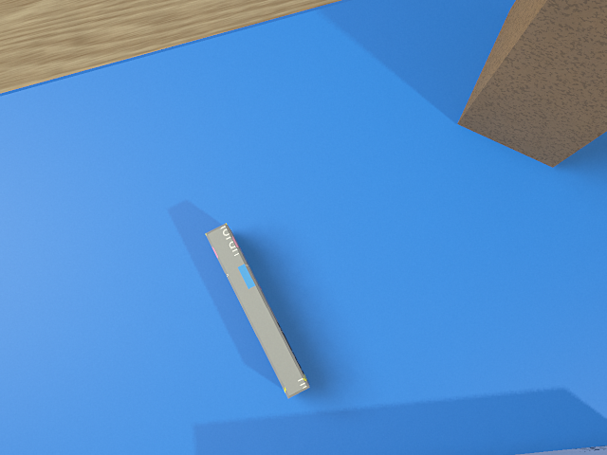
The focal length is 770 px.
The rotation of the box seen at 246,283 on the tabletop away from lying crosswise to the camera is 63 deg.
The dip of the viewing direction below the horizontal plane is 82 deg.
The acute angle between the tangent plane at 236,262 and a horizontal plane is 1 deg.
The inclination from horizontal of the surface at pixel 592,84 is 90 deg.
